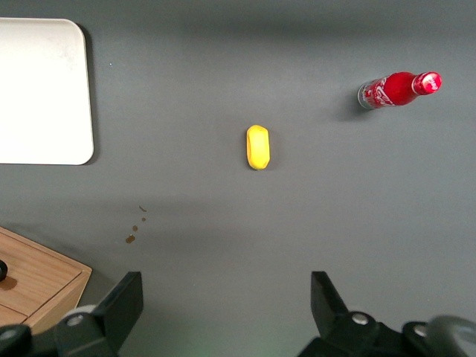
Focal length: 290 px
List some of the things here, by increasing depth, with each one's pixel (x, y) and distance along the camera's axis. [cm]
1. red bottle: [399, 88]; 41.2 cm
2. wooden box: [41, 285]; 51.4 cm
3. yellow block: [258, 149]; 51.7 cm
4. white tray: [45, 114]; 55.1 cm

